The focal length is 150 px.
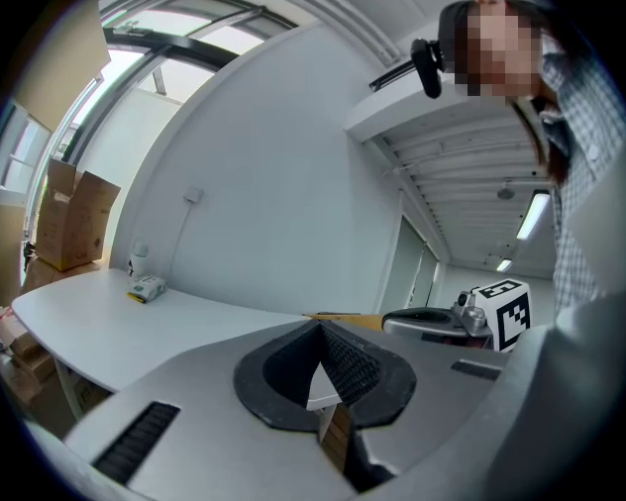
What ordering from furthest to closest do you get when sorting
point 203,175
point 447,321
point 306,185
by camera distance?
point 306,185, point 203,175, point 447,321

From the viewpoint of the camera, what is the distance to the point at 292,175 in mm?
951

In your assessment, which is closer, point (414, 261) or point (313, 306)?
point (313, 306)

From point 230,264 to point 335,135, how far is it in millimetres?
1317

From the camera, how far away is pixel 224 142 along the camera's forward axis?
692 millimetres

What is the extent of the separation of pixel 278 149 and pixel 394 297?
2725 mm

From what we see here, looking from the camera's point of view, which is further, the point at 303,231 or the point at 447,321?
the point at 303,231

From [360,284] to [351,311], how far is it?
0.287 m

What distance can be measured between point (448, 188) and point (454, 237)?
186.8cm

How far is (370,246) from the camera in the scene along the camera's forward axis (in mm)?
1502

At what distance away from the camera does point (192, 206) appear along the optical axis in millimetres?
664

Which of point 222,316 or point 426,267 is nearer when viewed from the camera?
point 222,316

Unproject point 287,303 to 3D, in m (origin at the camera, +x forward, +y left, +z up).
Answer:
(1.014, 0.178, -0.374)

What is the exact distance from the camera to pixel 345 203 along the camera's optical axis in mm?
1235

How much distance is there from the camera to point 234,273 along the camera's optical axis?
0.814 metres

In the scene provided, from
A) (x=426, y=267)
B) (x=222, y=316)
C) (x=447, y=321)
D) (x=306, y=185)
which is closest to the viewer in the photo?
(x=447, y=321)

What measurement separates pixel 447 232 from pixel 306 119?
11.730 ft

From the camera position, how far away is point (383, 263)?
169.0 cm

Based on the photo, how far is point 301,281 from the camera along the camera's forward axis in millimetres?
1064

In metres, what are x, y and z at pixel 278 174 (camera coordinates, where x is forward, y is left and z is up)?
(0.899, 0.223, 0.494)

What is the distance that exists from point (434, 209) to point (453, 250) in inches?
90.71

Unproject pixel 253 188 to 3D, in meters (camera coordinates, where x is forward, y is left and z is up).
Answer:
(0.828, 0.361, 0.373)

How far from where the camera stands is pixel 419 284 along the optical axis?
307.0cm
